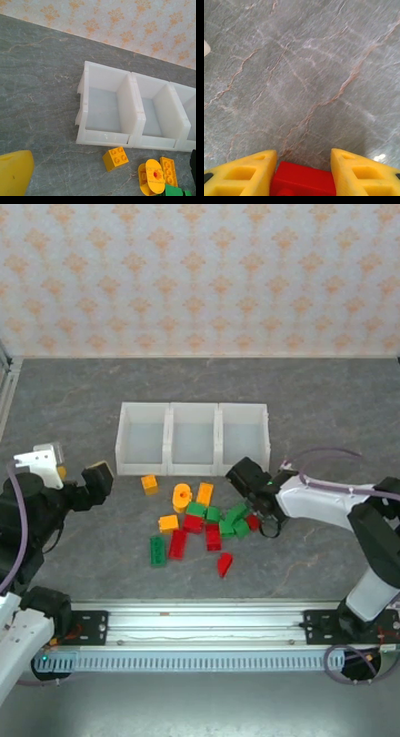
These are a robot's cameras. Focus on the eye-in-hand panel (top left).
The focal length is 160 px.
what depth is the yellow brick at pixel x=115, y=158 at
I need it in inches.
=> About 11.7 inches.
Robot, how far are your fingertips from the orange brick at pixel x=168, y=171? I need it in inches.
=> About 12.6 inches.
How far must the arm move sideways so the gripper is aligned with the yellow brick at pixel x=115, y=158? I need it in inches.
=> 0.4 inches to the right.
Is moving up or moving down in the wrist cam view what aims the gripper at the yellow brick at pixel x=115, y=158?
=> Down.
